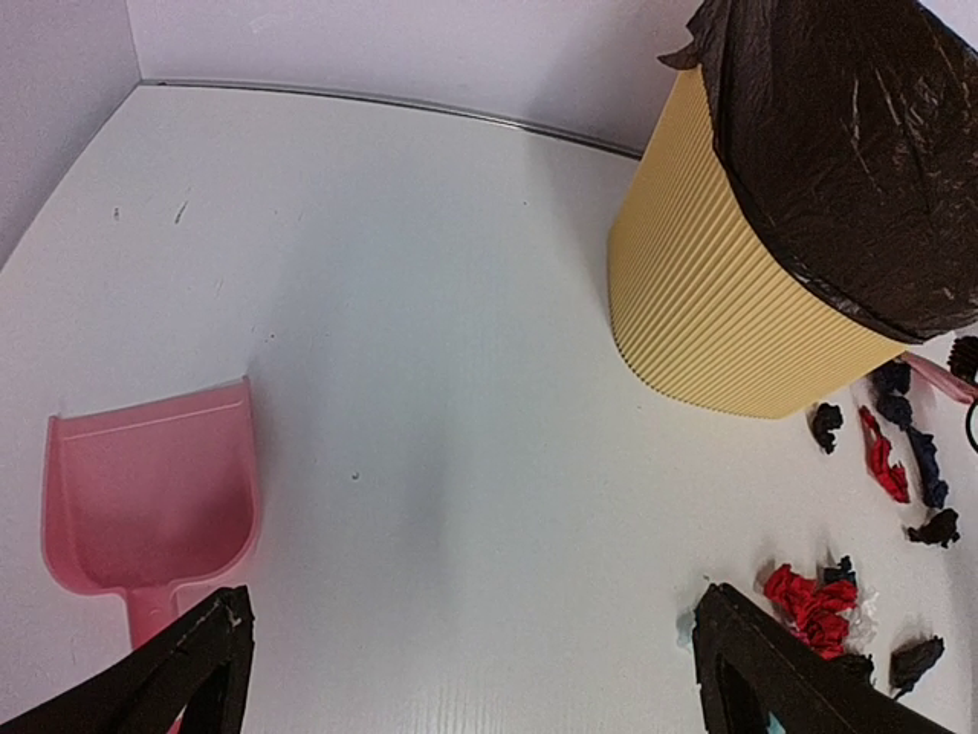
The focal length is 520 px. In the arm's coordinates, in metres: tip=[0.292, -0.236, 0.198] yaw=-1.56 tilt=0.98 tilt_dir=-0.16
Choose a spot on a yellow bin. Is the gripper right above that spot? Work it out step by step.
Yellow bin: at (714, 324)
Going straight down, the gripper lands at: (387, 627)
Gap right in the image: about 0.172 m
Gap up in the image: about 0.161 m
Image right, in the arm's axes = (cos(yaw), sin(yaw)) = (cos(-1.56), sin(-1.56)) = (0.011, -1.000)
Image up, in the arm's axes = (-sin(yaw), cos(yaw)) = (1.000, 0.011)
Move = gap right * image right + gap up * image up = 0.172 * (0.011, -1.000) + 0.161 * (1.000, 0.011) = (0.163, -0.170) m
Target = tip + move = (0.292, -0.236) + (0.163, -0.170) = (0.455, -0.406) m
Length of the move = sqrt(0.163^2 + (-0.170)^2) = 0.236 m
Lined up (within 0.02 m)? 0.236 >= 0.02, so no
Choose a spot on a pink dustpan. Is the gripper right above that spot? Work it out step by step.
Pink dustpan: at (150, 485)
Going straight down, the gripper lands at: (387, 627)
Gap right in the image: about -0.148 m
Gap up in the image: about 0.066 m
Image right, in the arm's axes = (cos(yaw), sin(yaw)) = (cos(-1.56), sin(-1.56)) = (0.011, -1.000)
Image up, in the arm's axes = (-sin(yaw), cos(yaw)) = (1.000, 0.011)
Move = gap right * image right + gap up * image up = -0.148 * (0.011, -1.000) + 0.066 * (1.000, 0.011) = (0.064, 0.149) m
Target = tip + move = (0.292, -0.236) + (0.064, 0.149) = (0.356, -0.087) m
Length of the move = sqrt(0.064^2 + 0.149^2) = 0.162 m
Lined up (within 0.02 m)? 0.162 >= 0.02, so no
